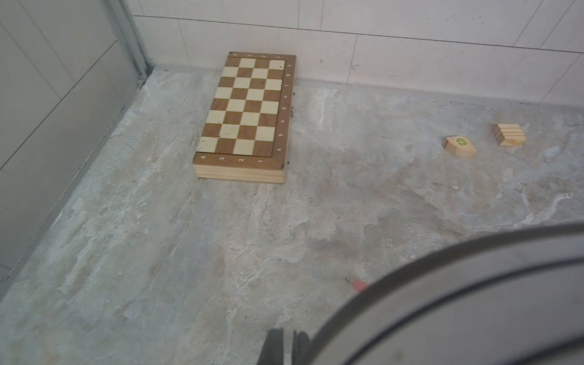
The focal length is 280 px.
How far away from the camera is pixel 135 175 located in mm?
377

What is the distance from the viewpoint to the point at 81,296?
11.41 inches

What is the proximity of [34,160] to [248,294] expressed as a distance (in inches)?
13.56

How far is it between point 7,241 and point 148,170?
190mm

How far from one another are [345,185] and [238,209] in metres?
0.145

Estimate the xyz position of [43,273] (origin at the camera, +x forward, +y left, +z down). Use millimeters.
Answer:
(301, 282, 96)

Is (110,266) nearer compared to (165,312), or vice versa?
(165,312)

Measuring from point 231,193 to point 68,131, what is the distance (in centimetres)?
28.1

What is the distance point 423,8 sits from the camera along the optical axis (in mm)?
415

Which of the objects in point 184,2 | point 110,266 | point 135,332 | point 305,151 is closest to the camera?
point 135,332

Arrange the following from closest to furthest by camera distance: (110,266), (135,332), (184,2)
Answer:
(135,332) → (110,266) → (184,2)

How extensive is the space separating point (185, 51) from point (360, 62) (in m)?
0.325

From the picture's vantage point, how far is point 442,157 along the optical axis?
0.406 metres

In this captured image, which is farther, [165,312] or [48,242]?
[48,242]

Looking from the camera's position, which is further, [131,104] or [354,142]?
[131,104]

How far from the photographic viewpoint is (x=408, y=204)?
36.2 centimetres

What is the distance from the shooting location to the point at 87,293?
291 mm

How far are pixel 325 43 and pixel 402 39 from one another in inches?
4.81

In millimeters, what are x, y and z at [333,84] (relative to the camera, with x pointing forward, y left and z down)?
(511, -74, -168)

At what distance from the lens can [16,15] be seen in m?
0.328

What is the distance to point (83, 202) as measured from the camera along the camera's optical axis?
35.2cm

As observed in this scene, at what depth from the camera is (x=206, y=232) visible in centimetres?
33.4

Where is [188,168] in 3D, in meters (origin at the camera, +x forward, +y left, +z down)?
(0.385, 0.149, -0.018)
